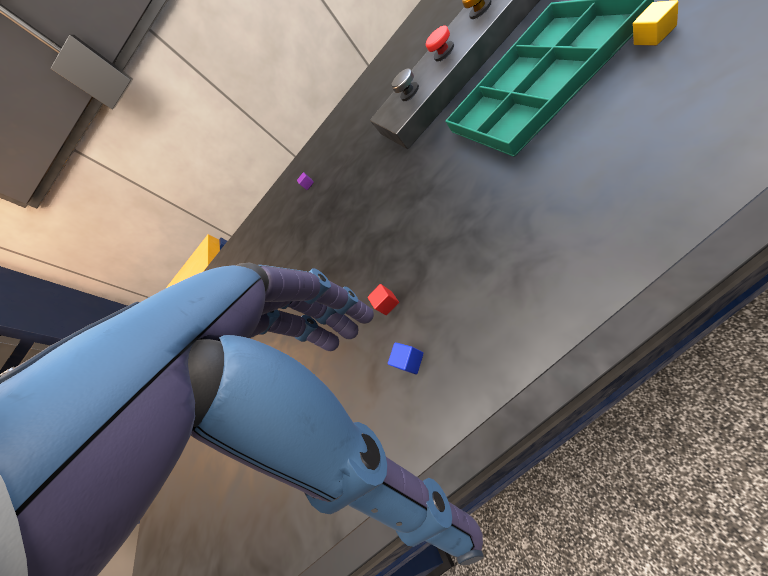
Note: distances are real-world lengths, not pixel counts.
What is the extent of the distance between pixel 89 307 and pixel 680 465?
241.2cm

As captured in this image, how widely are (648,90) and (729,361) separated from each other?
867 millimetres

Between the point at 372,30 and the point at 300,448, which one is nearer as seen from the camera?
the point at 300,448

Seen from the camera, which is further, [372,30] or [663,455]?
[372,30]

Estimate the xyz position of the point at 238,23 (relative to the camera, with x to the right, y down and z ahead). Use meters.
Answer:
(-0.615, -1.118, 1.280)

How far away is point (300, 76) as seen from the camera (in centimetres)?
147.3

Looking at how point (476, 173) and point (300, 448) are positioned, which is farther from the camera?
point (476, 173)

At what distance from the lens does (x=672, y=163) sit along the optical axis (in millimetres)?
287

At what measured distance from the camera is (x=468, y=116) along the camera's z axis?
1.631 ft

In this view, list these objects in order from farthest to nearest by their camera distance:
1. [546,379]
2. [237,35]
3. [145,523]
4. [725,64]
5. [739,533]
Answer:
[237,35] > [739,533] > [145,523] > [725,64] > [546,379]

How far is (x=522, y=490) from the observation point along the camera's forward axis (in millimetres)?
944

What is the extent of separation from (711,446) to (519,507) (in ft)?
1.70

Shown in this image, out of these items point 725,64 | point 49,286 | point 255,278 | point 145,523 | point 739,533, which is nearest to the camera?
point 255,278

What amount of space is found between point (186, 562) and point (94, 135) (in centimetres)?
165.4

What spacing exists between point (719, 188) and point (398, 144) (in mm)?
475

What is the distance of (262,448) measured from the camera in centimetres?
7.8

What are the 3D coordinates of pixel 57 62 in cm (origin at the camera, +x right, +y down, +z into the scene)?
(-114.5, -79.1, 106.2)

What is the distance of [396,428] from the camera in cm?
35.0

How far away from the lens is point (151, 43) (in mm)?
1213

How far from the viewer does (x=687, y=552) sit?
27.84 inches

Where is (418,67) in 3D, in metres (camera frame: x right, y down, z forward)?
(0.068, -0.436, 0.598)

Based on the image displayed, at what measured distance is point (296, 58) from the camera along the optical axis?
142.7 centimetres

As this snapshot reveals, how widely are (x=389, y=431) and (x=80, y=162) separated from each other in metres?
1.81
